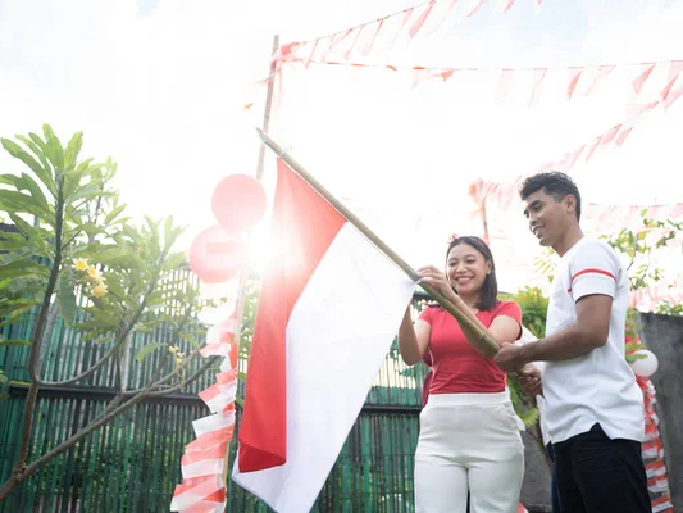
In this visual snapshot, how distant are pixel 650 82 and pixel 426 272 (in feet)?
9.81

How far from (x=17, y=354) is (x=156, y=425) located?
40.0 inches

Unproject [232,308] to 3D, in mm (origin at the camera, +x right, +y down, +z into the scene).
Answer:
(-536, 256, 2692)

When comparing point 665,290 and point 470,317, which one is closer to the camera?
point 470,317

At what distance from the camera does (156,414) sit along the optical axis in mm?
3859

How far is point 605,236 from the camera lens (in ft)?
23.0

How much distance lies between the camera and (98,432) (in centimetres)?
364

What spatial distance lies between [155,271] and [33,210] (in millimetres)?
601

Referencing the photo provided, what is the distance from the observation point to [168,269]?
2828mm

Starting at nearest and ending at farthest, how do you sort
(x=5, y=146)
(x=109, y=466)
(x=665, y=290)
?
(x=5, y=146) < (x=109, y=466) < (x=665, y=290)

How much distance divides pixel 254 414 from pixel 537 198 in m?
1.25

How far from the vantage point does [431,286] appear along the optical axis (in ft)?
6.05

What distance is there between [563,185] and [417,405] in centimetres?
317

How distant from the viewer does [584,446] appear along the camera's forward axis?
64.2 inches

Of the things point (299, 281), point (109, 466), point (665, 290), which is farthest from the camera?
point (665, 290)

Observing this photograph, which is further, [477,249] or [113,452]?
[113,452]

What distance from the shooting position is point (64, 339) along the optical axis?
3.76 m

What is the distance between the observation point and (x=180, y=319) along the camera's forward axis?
129 inches

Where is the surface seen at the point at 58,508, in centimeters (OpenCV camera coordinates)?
(-178, 159, 345)

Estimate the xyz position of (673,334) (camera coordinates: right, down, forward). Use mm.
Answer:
(3899, 911, 6374)

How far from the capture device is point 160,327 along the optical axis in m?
4.03

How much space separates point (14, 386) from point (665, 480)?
5.51 metres

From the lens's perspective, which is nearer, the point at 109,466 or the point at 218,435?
the point at 218,435
